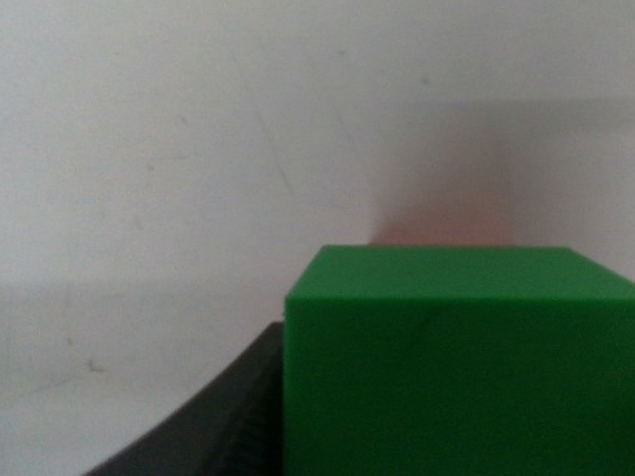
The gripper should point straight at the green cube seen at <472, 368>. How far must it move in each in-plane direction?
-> 0.002m right, 0.012m up
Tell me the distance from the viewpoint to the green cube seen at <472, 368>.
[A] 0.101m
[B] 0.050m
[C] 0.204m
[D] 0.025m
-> A
